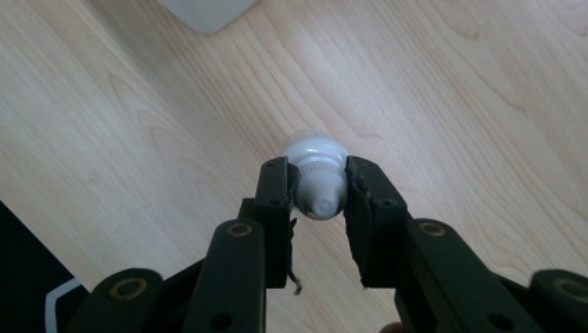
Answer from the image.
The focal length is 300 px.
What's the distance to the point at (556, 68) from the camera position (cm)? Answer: 21.3 cm
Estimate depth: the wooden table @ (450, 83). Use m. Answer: 0.214 m
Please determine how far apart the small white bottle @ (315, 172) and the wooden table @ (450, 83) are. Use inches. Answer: 6.4 in
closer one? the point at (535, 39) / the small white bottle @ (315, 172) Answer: the small white bottle @ (315, 172)
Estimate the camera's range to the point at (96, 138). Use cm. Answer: 21.7 cm
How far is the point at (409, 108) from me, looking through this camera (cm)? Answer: 21.6 cm
